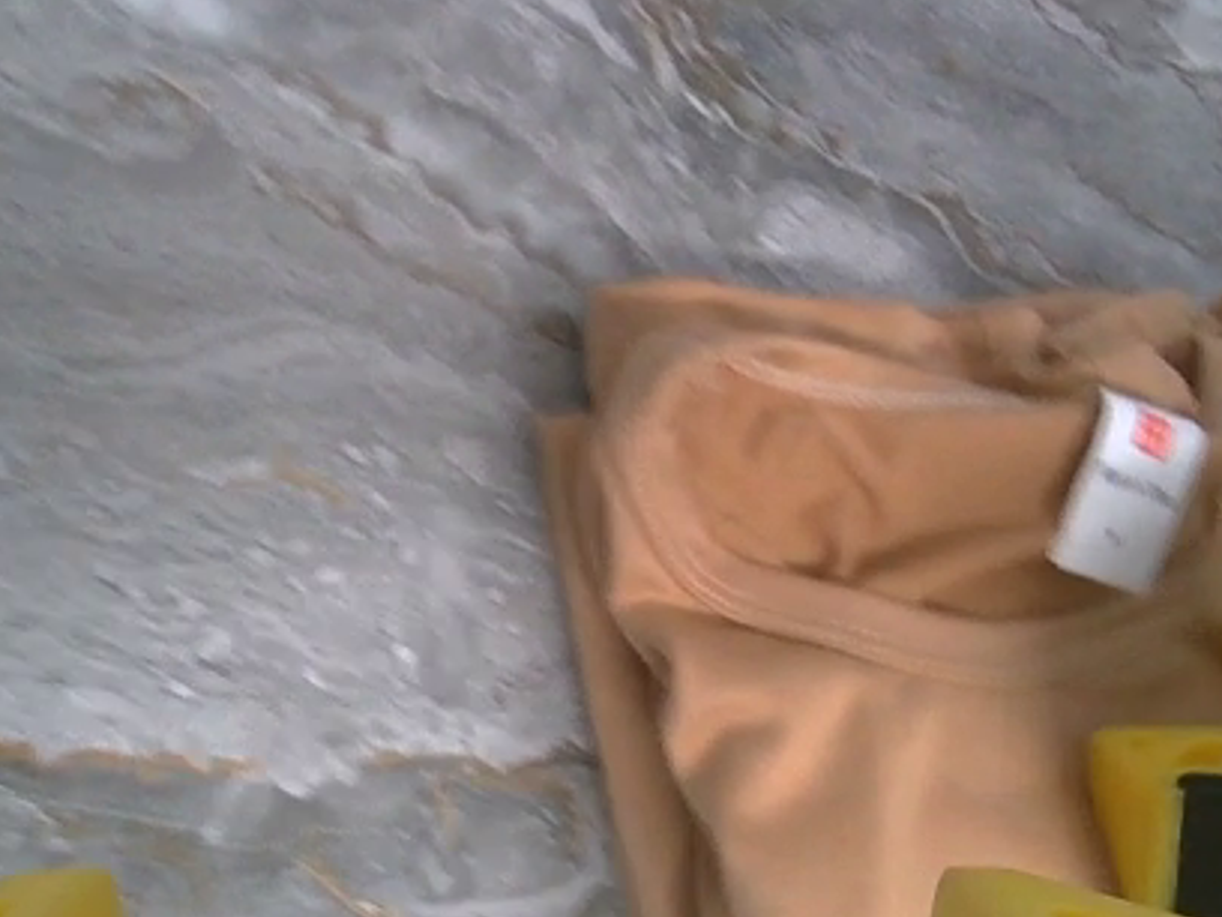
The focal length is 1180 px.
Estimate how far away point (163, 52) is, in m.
0.208
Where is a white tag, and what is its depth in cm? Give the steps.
Pixel: (1130, 498)
Edges: (1102, 580), (1159, 410)
Size in the image = sqrt((1159 - 1102)^2 + (580 - 410)^2) = 179 px
Physical size ≈ 3.4 cm
Distance = focal length * physical size / size in the image = 1180 * 3.4 / 179 = 22.4 cm
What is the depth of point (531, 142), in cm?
23.7
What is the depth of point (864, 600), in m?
0.211
